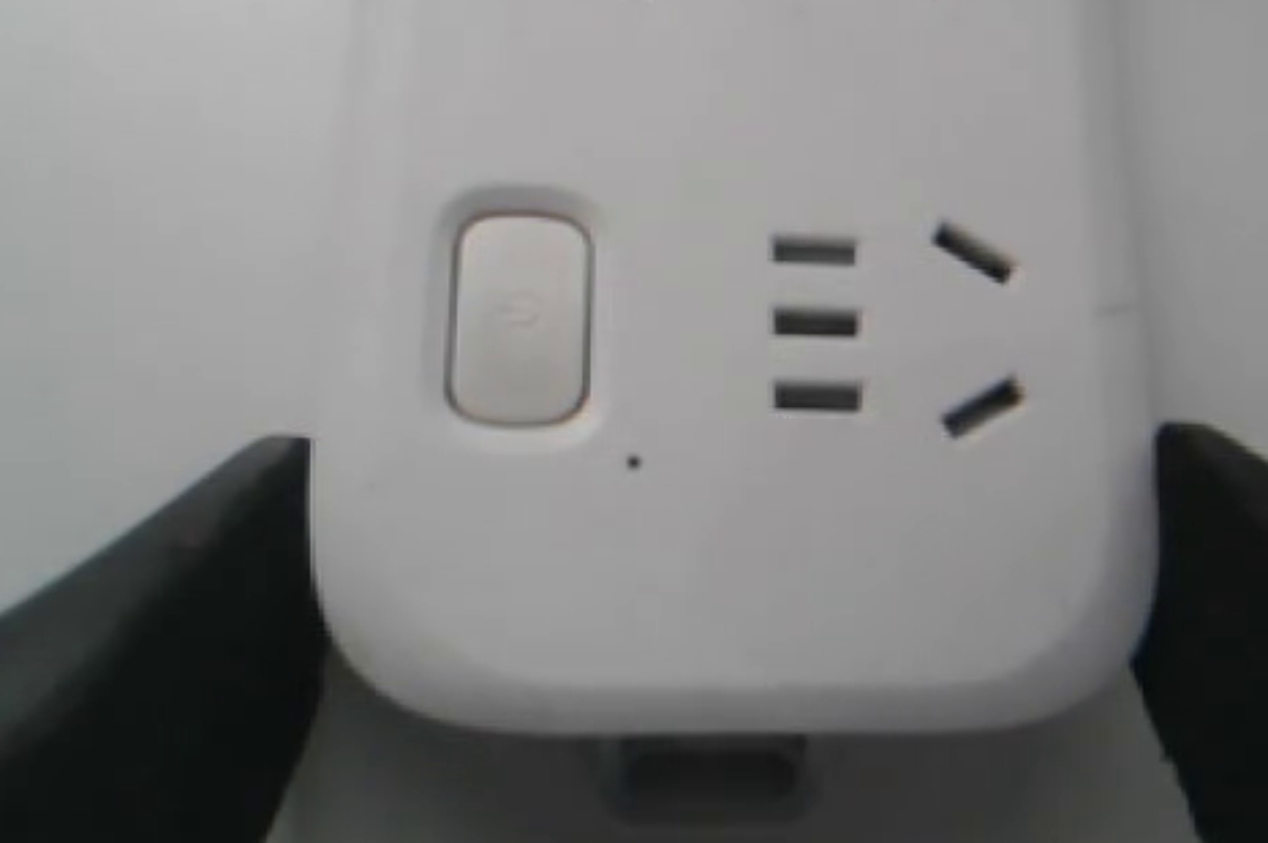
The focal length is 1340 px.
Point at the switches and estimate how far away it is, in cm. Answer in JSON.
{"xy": [523, 316], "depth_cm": 10.8}
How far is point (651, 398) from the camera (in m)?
0.107
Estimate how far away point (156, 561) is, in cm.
9.4
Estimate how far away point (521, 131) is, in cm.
11.2
